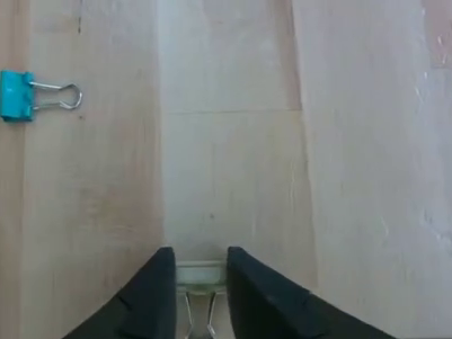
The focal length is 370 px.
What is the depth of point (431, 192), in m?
0.108
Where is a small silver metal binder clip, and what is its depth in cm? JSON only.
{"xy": [200, 275], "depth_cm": 10.5}
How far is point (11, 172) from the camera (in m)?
0.112
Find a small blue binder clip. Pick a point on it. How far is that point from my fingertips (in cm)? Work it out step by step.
Where the fingertips would meet: pixel (209, 265), depth ≈ 10.9 cm
Small blue binder clip: pixel (19, 107), depth ≈ 11.2 cm
Ahead = object depth − fingertip depth = 11.2 − 10.9 = 0.3 cm
Right of the fingertips ≈ -5.8 cm
Down from the fingertips ≈ -4.8 cm
Straight-line distance = √(ahead² + right² + down²) = √(0.3² + (-5.8)² + (-4.8)²) = 7.5 cm
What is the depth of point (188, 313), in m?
0.106
